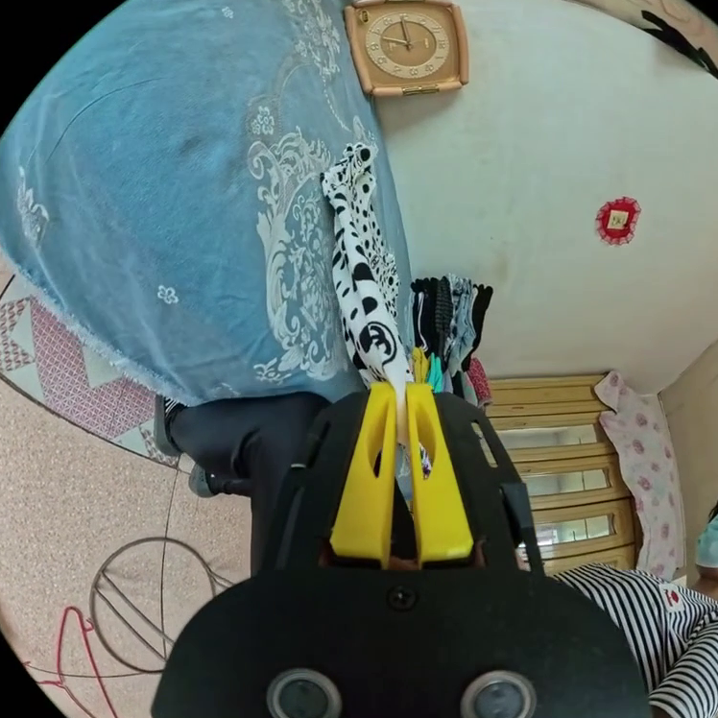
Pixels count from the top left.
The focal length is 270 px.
Is the surface at [197, 573] or is the surface at [501, 216] the farther one from the camera?
[A] the surface at [501, 216]
[B] the surface at [197, 573]
A
Distance from camera to the surface at [595, 388] minus distance to the surface at [423, 369]: what is it?
[A] 31.2 inches
[B] 14.5 inches
A
From this vantage point, how far off is the surface at [287, 286]?
[A] 15.9 inches
[B] 9.5 inches
[C] 5.6 inches
[D] 26.8 inches
A
The surface at [572, 216] closer than 20 inches to the lens?
[A] Yes
[B] No
B
Determine the distance from the surface at [197, 573] to the surface at [572, 216].
[A] 159.4 inches
[B] 102.8 inches
B
Range to the surface at [525, 177]?
[A] 41.9 inches
[B] 20.3 inches
[C] 178.0 inches
[D] 86.4 inches
A
How distant is the surface at [287, 286] from the surface at [423, 369]?
[A] 21.4 inches
[B] 65.0 inches
[C] 37.3 inches
[D] 113.2 inches
C
